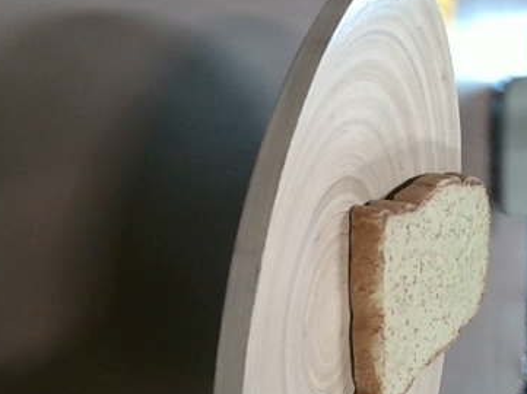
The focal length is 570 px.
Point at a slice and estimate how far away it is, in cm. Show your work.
Pixel: (421, 286)
Edges: (418, 177), (418, 374)
Size in pixels = 374 - 177 = 197 px
True size: about 10.2 cm
Depth = focal length * true size / size in pixels = 570 * 10.2 / 197 = 29.5 cm
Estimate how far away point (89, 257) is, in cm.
21.8
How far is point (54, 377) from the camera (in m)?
0.206
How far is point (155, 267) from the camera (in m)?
0.251
